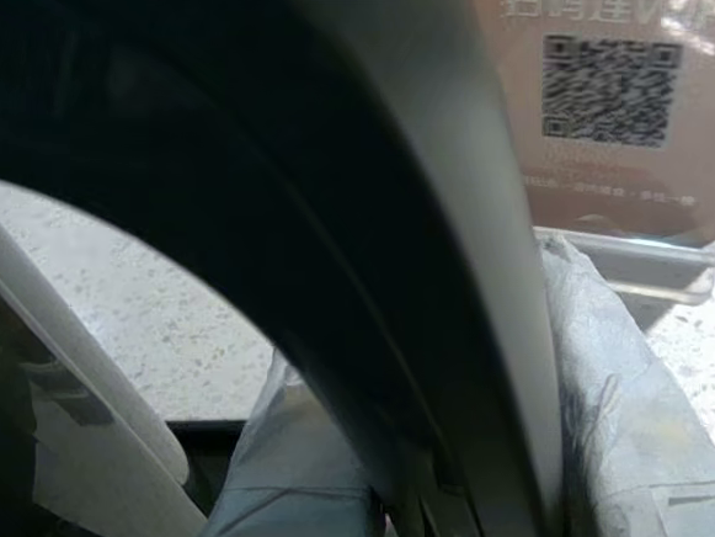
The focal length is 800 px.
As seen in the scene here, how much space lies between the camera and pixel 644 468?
78mm

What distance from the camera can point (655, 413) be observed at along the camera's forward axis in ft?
0.278

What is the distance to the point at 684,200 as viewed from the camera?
29.5 cm

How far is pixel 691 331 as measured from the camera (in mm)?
298

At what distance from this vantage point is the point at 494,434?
0.070 m

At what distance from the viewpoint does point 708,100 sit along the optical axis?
261 mm

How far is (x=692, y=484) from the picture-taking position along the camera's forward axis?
0.076 meters

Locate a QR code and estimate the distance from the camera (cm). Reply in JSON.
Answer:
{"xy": [619, 58], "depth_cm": 26.3}

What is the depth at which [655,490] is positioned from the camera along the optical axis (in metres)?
0.075
